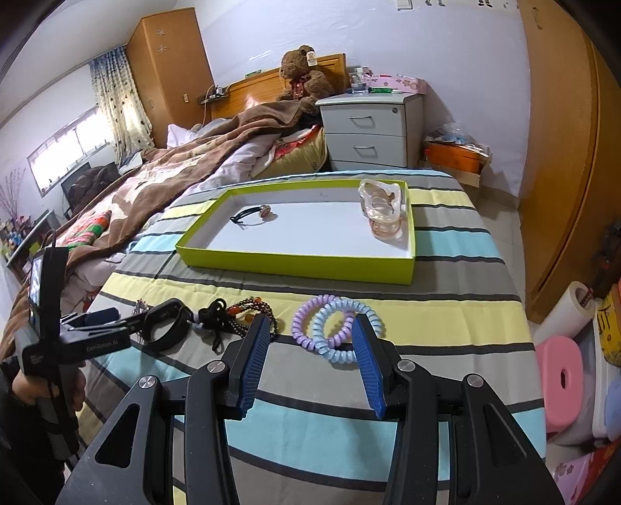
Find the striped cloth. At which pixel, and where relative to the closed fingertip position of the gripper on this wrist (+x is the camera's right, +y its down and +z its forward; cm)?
(446,311), offset (11.7, 0.7, 4.8)

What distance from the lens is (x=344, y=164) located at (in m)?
1.071

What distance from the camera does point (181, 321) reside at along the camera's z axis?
21.1cm

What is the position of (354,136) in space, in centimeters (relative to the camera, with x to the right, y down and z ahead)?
(20.2, -54.9, 93.8)

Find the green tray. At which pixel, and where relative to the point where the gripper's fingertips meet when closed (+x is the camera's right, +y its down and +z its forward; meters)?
(295, 264), offset (-0.014, -0.033, 0.097)

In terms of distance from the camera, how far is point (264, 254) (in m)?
0.227

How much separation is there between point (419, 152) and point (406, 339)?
1168mm

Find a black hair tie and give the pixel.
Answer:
(264, 211)

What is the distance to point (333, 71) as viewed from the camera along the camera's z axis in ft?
3.500

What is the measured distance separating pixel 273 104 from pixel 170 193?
0.758 m

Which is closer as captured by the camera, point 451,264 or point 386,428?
point 386,428

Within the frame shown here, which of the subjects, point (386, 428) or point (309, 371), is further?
point (309, 371)

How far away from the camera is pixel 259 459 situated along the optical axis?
0.394 feet

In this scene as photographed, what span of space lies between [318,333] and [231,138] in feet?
3.753

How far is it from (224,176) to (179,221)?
1.206ft

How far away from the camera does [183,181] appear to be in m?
0.792

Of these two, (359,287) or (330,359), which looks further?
(359,287)

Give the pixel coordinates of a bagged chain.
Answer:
(382, 212)

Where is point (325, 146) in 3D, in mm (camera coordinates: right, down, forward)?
(78, -551, 1057)

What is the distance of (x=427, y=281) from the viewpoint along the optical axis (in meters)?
0.205

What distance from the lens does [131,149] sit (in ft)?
6.325
